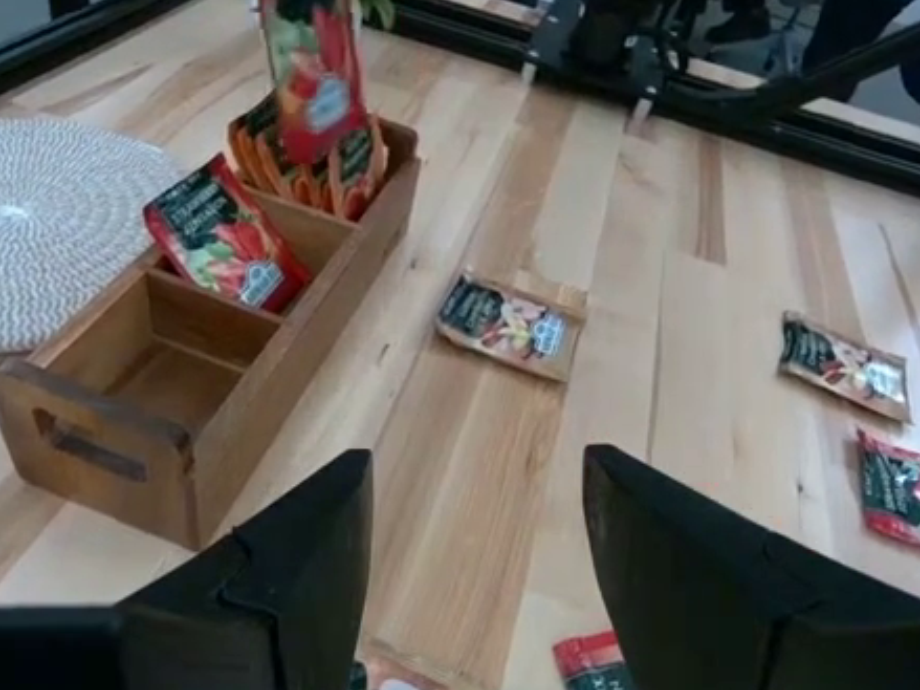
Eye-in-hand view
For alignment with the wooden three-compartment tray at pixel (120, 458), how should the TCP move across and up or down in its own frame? Left by 0.113m, then down by 0.054m
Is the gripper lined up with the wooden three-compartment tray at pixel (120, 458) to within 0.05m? No
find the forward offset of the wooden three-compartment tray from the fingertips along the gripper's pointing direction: Around 0.109m
